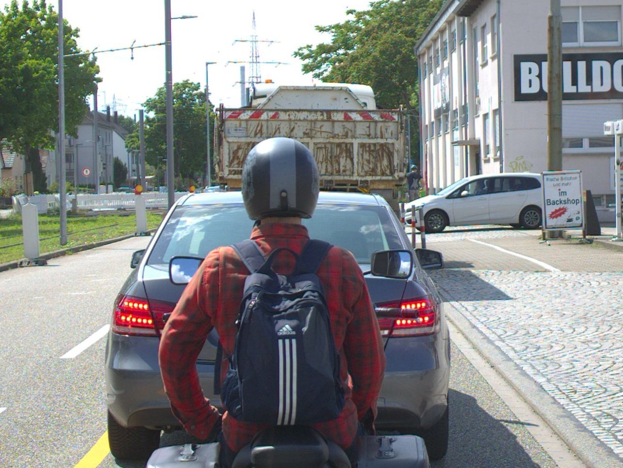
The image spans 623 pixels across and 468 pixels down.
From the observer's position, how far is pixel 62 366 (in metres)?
13.5

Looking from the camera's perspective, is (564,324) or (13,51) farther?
(13,51)

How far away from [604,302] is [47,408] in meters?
9.54

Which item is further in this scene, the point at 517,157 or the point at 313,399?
the point at 517,157

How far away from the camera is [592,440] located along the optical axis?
959 centimetres

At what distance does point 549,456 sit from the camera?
30.5ft

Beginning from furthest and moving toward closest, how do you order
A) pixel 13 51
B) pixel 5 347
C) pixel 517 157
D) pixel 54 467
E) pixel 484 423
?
pixel 13 51
pixel 517 157
pixel 5 347
pixel 484 423
pixel 54 467

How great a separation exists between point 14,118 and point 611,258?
49318 millimetres

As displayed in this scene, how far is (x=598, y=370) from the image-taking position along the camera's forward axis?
12855mm

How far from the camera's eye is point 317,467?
175 inches

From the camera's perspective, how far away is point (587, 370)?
1293 centimetres

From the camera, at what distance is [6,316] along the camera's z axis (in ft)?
61.6

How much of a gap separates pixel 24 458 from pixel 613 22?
42329mm

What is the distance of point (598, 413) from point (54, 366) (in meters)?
4.99

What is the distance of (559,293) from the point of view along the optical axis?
68.7 feet

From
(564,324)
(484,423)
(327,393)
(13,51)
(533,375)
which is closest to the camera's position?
(327,393)

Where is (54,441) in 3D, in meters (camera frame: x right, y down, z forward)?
(-1.53, 1.22, 9.78)

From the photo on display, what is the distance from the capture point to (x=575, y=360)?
13.6 metres

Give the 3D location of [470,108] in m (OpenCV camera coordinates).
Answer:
(6.54, -5.13, 67.09)

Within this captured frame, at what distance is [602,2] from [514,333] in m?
34.9

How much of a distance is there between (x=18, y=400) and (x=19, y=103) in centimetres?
6393

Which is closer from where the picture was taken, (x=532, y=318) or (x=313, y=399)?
(x=313, y=399)

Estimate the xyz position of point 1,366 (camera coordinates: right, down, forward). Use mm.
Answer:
(-2608, 1107, 13833)
